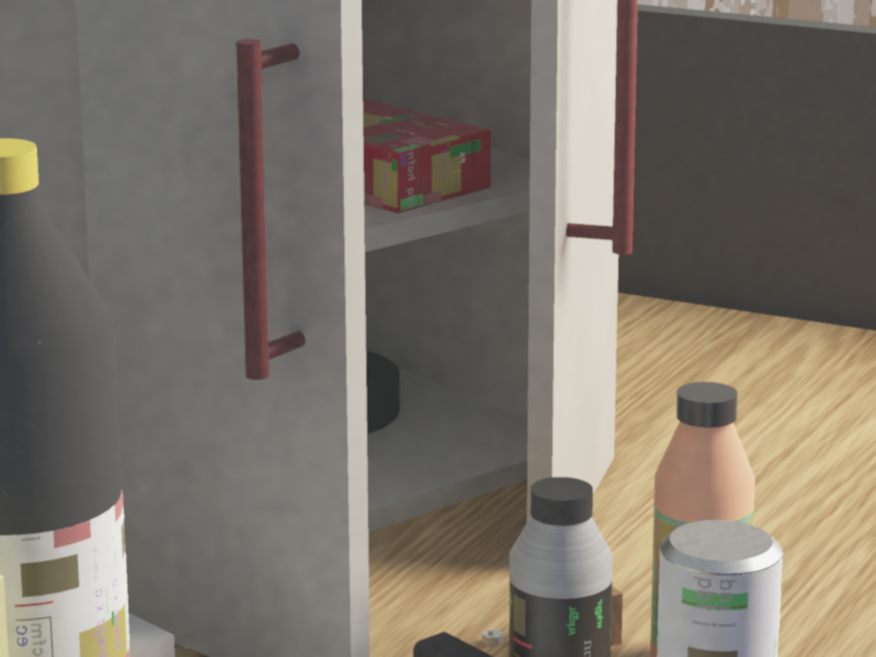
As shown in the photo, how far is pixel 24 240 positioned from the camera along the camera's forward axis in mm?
1078

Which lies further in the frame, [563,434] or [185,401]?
[563,434]

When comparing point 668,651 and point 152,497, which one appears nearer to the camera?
point 668,651

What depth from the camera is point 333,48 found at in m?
1.17

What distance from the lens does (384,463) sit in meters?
1.55

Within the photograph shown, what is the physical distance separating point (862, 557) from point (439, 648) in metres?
0.30

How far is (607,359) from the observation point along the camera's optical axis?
153.8 centimetres

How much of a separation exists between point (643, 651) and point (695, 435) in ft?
0.44

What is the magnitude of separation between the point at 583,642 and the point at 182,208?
0.28m

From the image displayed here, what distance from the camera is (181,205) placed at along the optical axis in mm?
1256

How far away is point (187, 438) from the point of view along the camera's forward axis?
1296 mm

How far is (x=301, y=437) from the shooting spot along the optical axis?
1246 mm

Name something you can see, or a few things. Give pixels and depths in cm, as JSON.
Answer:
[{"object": "bottle", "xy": [560, 576], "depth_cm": 123.5}]

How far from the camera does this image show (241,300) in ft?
4.09

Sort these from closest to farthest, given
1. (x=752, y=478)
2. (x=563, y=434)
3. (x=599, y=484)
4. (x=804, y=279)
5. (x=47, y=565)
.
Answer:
(x=47, y=565), (x=752, y=478), (x=563, y=434), (x=599, y=484), (x=804, y=279)

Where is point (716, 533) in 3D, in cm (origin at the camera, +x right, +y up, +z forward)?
(12.2, -9.0, 114.5)

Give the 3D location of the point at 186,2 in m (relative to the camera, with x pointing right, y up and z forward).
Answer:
(-0.118, 0.153, 1.219)

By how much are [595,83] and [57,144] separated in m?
0.31
